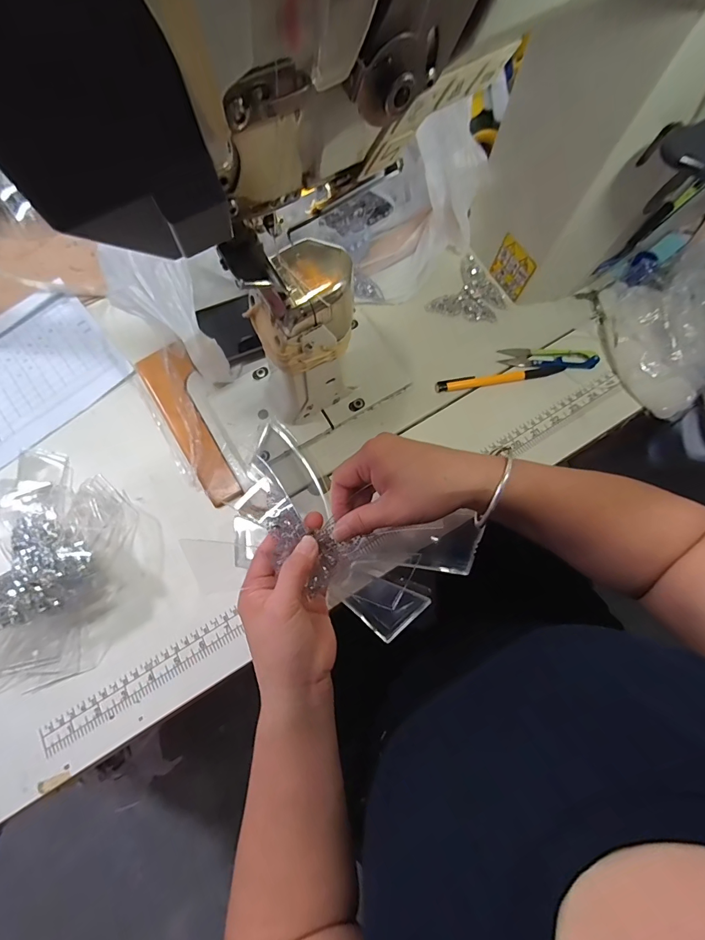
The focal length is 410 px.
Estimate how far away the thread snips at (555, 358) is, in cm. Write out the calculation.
Edge pixels: (499, 356), (599, 361)
Real size across the view ≈ 11.0 cm
Apparent size = √((599 - 499)² + (361 - 356)²) = 100 px
Distance from the camera = focal length × real size / apparent size = 410 × 11.0 / 100 = 45.1 cm
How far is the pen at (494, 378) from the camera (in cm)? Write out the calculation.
Edge pixels: (436, 389), (566, 366)
Real size across the view ≈ 14.5 cm
Apparent size = √((566 - 436)² + (389 - 366)²) = 132 px
Distance from the camera = focal length × real size / apparent size = 410 × 14.5 / 132 = 45.0 cm
